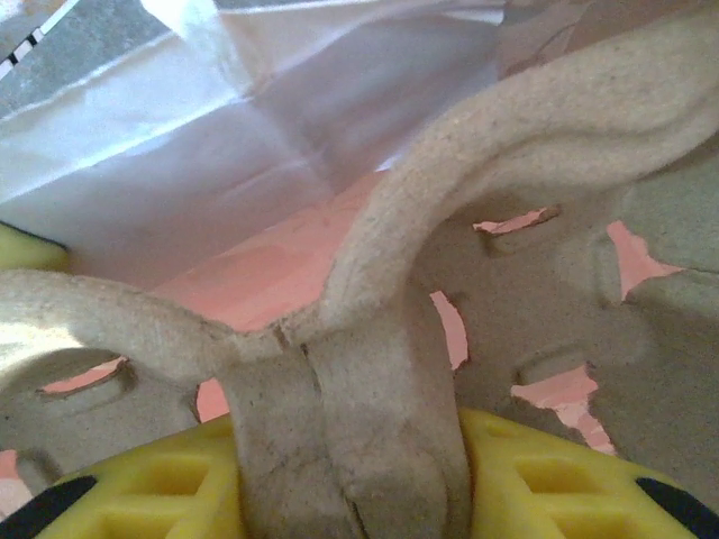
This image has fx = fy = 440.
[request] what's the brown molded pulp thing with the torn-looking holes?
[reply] It's a cup carrier.
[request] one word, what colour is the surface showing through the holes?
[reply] Pink
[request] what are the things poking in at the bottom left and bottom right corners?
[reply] the yellow gripper fingers
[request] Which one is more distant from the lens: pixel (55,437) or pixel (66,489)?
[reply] pixel (55,437)
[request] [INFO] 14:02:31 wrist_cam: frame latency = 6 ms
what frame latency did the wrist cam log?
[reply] The wrist cam logged a frame latency of 6 ms.
